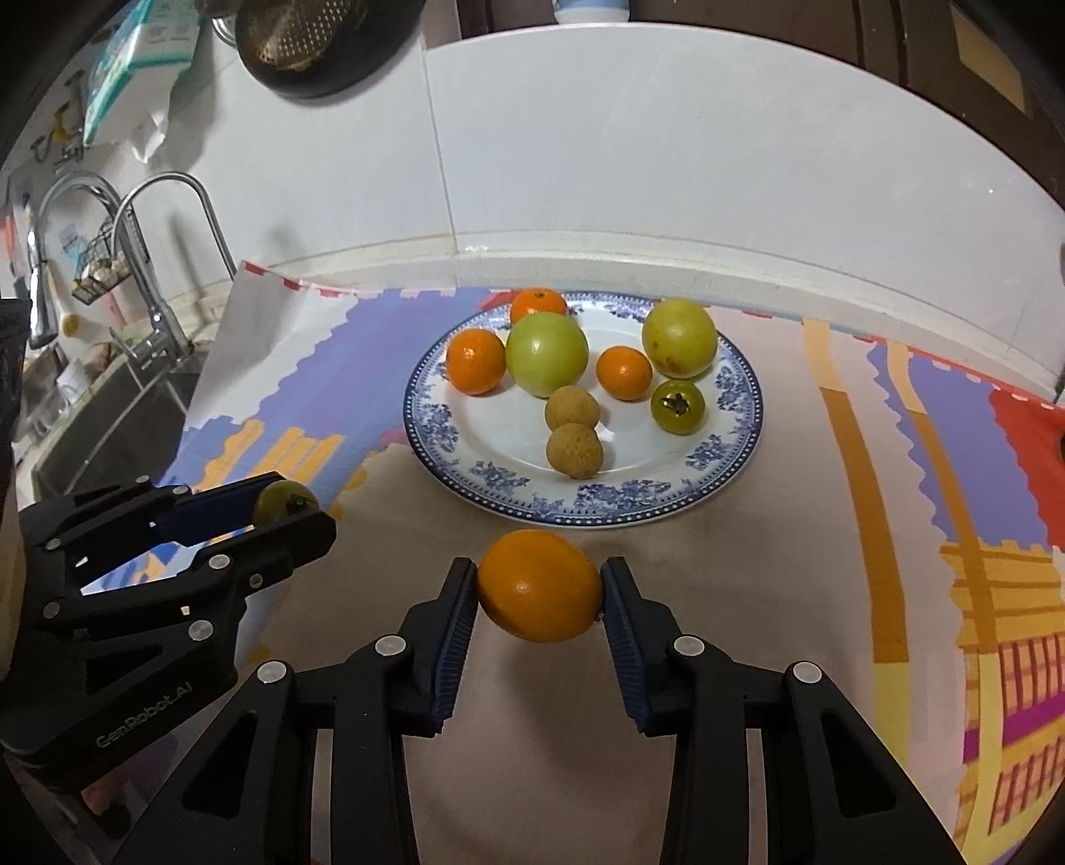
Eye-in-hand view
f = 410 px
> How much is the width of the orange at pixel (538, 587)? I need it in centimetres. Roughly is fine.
4
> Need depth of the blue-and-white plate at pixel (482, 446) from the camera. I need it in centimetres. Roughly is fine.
22
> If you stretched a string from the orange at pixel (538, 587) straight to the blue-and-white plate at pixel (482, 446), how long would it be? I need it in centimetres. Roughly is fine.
13
